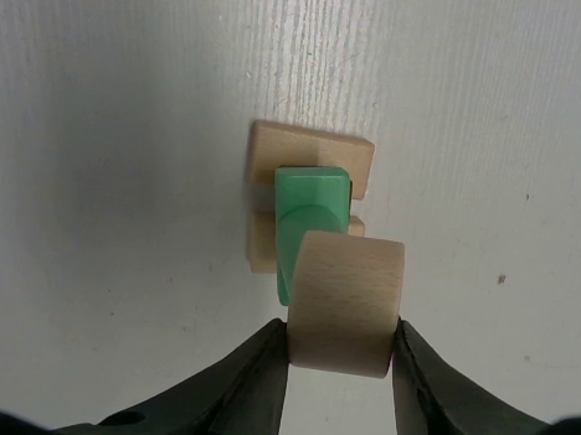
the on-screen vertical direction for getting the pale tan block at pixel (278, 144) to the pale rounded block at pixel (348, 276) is down
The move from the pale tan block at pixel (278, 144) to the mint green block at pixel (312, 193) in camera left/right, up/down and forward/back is 2 cm right, 3 cm down and 3 cm back.
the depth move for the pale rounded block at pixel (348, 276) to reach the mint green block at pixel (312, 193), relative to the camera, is farther
